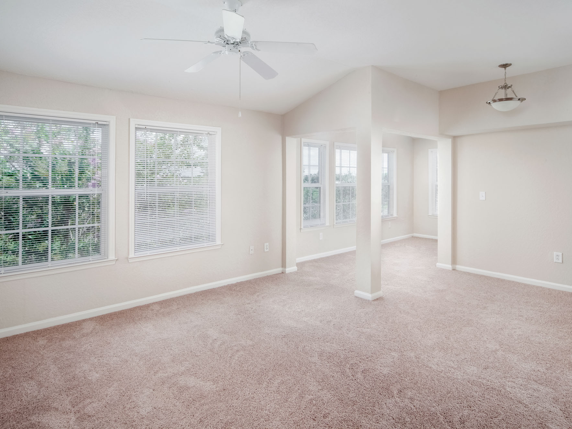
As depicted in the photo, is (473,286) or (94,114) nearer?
(94,114)

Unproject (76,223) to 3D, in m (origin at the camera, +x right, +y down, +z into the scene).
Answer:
(-2.14, 0.09, 3.31)

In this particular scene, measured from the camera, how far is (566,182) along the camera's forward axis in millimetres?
4165

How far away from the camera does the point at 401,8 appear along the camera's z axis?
256cm

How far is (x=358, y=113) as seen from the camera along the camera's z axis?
12.7 ft

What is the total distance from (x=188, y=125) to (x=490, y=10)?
3.16 metres

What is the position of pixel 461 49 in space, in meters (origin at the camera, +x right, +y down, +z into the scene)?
(1.75, -1.65, 3.34)

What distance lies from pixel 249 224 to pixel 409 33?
116 inches

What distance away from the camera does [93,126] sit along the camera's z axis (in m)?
3.37

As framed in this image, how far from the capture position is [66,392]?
7.10ft

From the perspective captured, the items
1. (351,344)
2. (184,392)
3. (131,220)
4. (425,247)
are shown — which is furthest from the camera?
(425,247)

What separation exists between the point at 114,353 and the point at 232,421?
4.42ft

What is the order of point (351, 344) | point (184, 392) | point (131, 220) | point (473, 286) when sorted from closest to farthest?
1. point (184, 392)
2. point (351, 344)
3. point (131, 220)
4. point (473, 286)

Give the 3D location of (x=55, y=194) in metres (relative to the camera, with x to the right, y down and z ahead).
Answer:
(-2.26, -0.20, 3.15)

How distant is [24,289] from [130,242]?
1.01m

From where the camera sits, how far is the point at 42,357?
2.60 metres

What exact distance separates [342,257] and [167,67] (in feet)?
14.4

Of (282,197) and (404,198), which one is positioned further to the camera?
(404,198)

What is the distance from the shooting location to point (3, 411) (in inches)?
77.8

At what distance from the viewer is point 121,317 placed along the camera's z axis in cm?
338

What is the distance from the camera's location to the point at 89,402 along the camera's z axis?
2.07m

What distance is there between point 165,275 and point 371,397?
2.71 meters

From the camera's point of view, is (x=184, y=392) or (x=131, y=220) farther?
(x=131, y=220)
